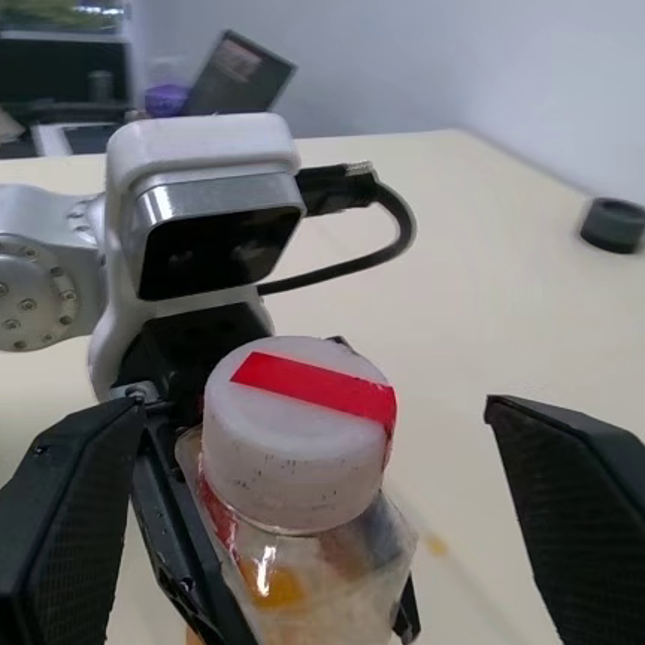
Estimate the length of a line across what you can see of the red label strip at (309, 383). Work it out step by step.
Actual span ≈ 3.3 cm
Endpoints: (245, 359), (394, 415)
Apparent span = √((394 − 245)² + (415 − 359)²) = 159 px
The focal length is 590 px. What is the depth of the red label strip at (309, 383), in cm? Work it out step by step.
Distance = focal length × actual span / apparent span = 590 × 3.3 / 159 = 12.2 cm
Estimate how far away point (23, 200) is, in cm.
23.6
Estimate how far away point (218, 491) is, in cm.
12.0
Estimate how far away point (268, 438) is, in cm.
10.7
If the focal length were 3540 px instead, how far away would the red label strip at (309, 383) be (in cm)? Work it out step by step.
Distance = focal length × actual span / apparent span = 3540 × 3.3 / 159 = 73.5 cm
